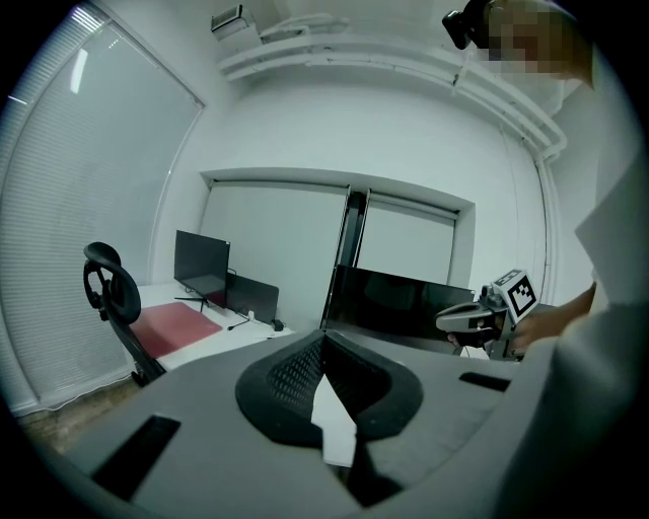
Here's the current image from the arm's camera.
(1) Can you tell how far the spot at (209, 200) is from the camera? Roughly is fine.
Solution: I'd say 121 cm.
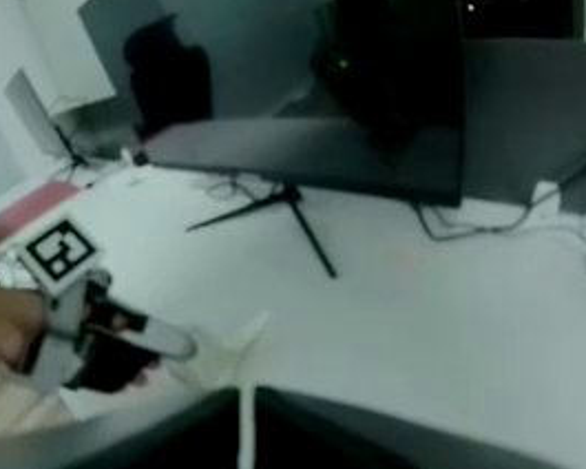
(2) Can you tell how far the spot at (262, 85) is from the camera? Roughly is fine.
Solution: I'd say 39 cm.
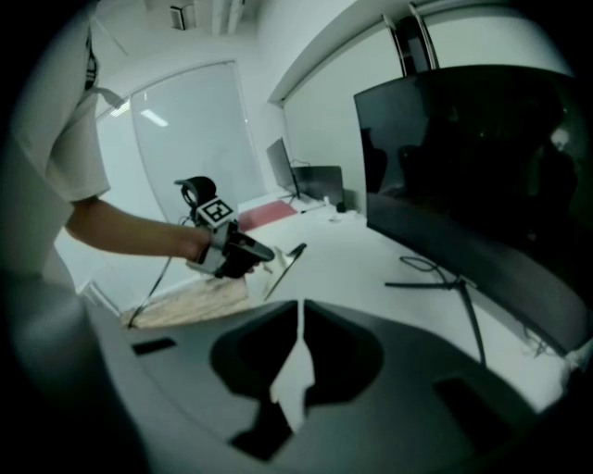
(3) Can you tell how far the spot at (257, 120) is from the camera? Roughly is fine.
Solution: I'd say 122 cm.
